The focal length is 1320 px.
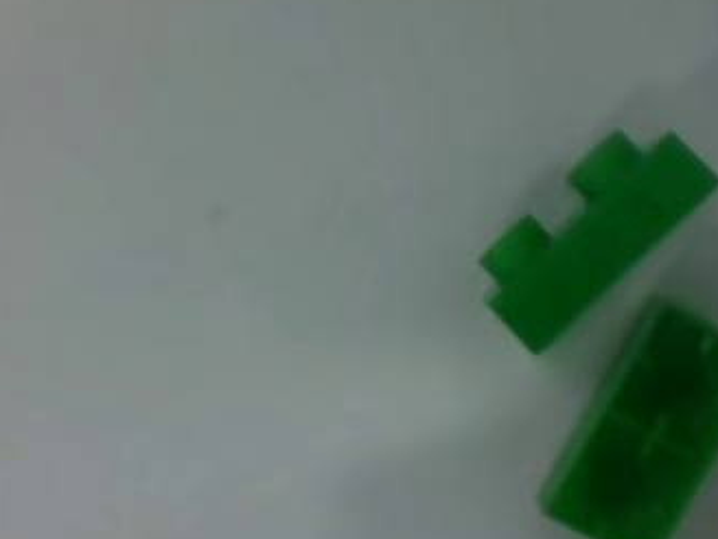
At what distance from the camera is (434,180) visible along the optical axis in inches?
7.01

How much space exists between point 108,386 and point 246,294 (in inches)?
0.89

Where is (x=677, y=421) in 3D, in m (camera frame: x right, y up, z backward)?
(0.041, -0.019, -0.171)

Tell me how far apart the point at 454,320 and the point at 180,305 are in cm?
3.7

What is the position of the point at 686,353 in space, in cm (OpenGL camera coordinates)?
(4.2, -1.1, -17.1)

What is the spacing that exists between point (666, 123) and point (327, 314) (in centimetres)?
5.2

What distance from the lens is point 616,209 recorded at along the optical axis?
0.165 metres

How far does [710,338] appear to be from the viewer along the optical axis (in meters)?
0.171

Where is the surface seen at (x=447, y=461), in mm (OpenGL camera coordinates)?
(12, -26, -179)

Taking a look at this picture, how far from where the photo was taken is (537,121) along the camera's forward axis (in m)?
0.178

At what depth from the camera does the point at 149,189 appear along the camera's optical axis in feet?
0.585

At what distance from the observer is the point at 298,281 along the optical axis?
17.8 centimetres

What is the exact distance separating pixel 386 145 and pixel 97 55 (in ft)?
0.133

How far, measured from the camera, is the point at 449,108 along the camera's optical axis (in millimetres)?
178

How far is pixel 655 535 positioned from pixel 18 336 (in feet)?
0.289

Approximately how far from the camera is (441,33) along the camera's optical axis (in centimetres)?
17.8

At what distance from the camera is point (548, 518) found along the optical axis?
0.179 meters

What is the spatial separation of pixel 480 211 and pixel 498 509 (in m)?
0.040
